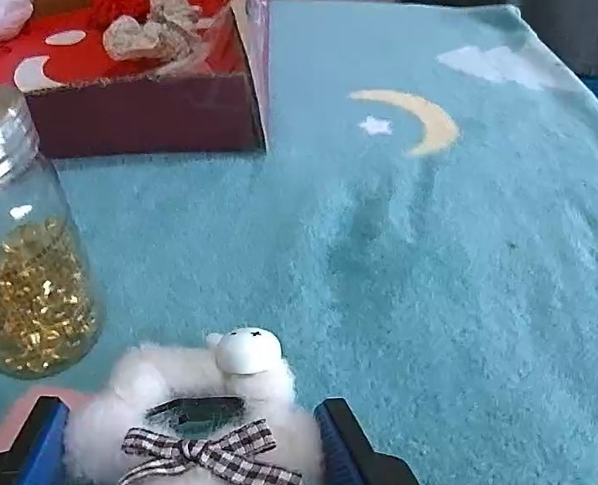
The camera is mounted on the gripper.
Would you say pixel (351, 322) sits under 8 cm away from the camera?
no
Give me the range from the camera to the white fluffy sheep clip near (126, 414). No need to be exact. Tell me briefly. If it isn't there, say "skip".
Looks like 11 cm.
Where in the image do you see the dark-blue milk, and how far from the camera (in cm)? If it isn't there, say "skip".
skip
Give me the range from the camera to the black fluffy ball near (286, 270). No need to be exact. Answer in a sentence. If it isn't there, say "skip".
skip
